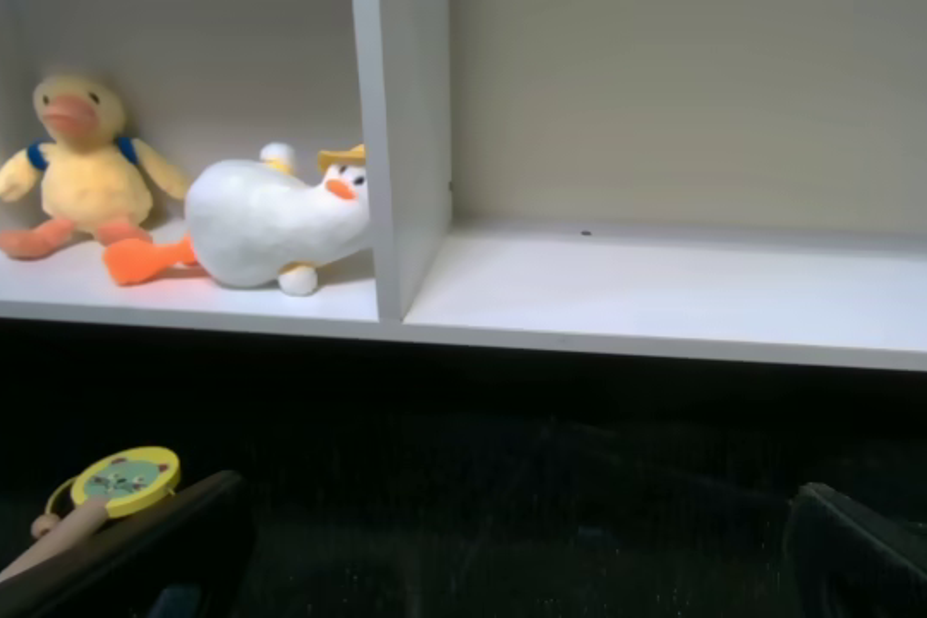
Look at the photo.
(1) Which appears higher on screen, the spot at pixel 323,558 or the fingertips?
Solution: the fingertips
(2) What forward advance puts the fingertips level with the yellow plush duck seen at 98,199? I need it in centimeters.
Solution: 29.0
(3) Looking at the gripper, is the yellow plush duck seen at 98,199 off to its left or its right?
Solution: left
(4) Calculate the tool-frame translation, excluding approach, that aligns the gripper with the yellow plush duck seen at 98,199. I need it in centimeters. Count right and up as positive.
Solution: [-29.1, -3.7]
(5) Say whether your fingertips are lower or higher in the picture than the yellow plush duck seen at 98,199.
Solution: lower
